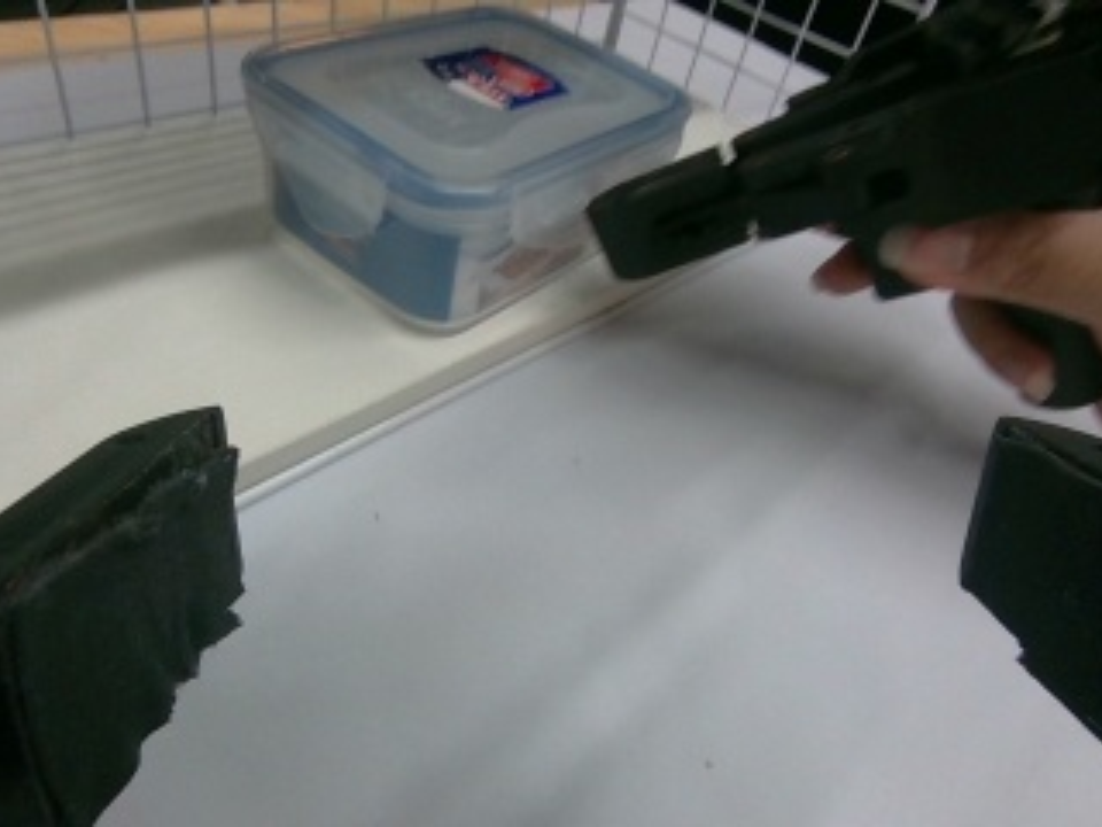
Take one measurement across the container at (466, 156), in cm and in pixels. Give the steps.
True size ≈ 13.0 cm
Opposite edges: (278, 208), (688, 118)
Size in the image = √((688 - 278)² + (208 - 118)²) = 420 px
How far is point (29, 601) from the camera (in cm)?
5.6
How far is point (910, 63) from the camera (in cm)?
19.3
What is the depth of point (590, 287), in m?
0.254
